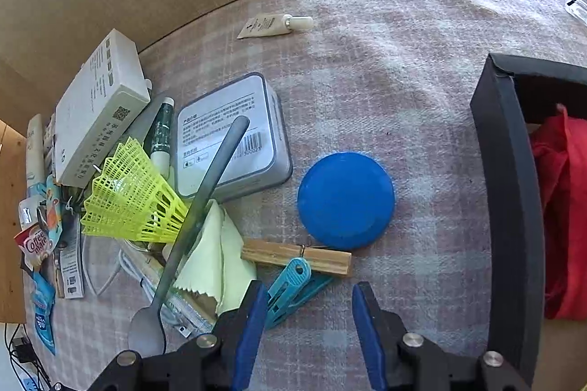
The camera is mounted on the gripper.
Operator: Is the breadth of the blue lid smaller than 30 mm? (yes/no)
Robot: no
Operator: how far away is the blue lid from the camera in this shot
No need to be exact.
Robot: Roughly 134 mm from the viewpoint.
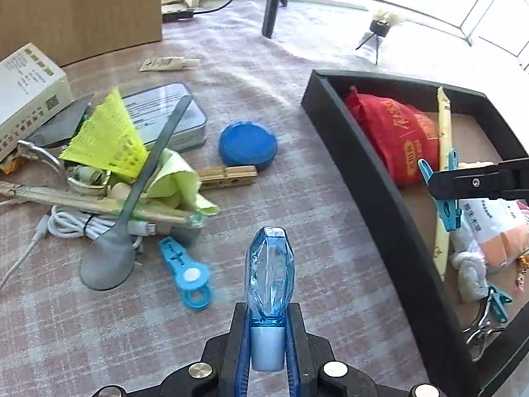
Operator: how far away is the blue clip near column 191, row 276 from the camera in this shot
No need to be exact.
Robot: Roughly 169 mm from the viewpoint.
